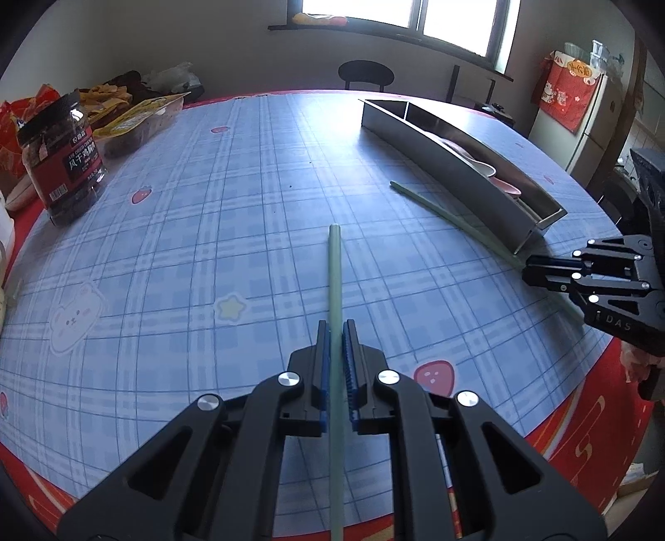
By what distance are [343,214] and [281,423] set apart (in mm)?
158

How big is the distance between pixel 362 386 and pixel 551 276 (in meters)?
0.174

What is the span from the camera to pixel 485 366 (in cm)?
12.3

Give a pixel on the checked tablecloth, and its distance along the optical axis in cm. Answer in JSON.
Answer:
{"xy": [200, 217], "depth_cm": 18.2}

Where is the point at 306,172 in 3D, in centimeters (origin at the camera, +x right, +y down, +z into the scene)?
(-2.4, -9.0, 23.0)

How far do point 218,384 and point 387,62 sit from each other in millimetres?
1453

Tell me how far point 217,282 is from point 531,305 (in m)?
0.225

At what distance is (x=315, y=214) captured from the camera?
7.54 inches

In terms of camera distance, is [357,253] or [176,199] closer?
[357,253]

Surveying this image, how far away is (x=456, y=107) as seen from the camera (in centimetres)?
53.8

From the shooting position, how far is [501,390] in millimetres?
113

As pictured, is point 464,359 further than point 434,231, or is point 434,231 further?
point 434,231

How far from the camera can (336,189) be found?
215mm

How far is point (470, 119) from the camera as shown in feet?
1.564

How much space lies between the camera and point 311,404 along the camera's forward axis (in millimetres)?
69

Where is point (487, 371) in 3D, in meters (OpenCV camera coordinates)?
(0.091, 0.061, 0.121)

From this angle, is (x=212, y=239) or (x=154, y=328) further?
(x=212, y=239)

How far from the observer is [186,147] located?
0.873ft
